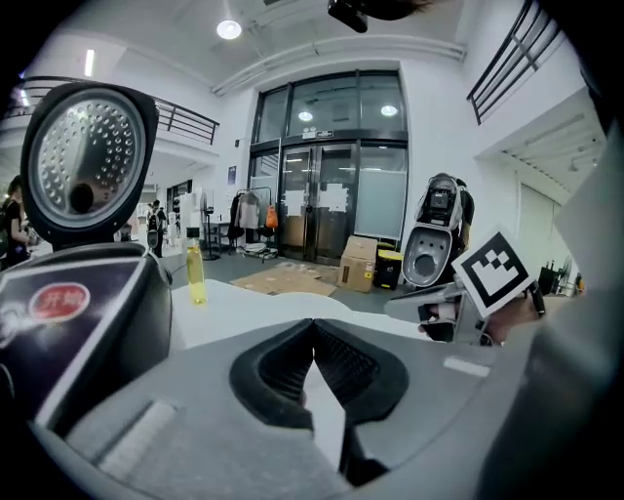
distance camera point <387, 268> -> Maybe 209.2 cm.
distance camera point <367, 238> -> Maybe 245.1 cm.
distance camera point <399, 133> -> Maybe 205.8 cm.
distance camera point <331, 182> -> Maybe 276.7 cm.
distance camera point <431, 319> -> Maybe 13.8 cm.
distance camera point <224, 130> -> Maybe 312.9 cm.
